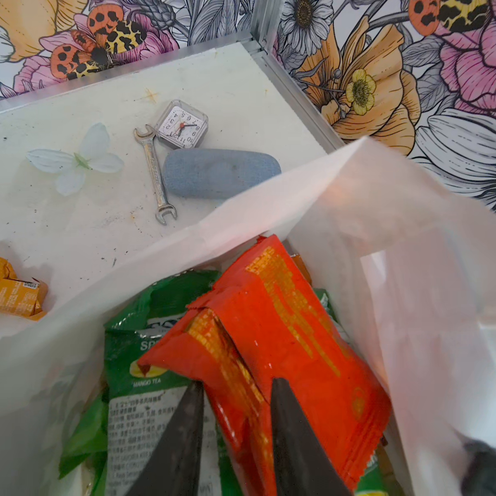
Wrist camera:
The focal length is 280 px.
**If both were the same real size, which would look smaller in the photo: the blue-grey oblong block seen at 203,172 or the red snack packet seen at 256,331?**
The blue-grey oblong block

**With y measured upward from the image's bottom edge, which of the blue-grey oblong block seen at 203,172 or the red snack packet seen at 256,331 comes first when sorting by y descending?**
The blue-grey oblong block

